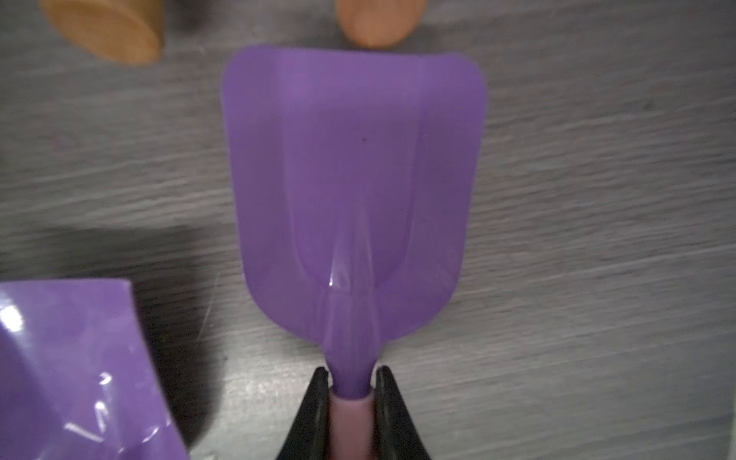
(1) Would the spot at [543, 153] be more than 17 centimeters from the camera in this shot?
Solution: no
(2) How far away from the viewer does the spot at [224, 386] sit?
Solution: about 10.6 centimeters
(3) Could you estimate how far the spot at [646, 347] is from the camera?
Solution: about 11.6 centimeters
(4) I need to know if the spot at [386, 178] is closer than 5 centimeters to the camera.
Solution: no
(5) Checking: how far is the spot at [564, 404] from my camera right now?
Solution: about 11.7 centimeters
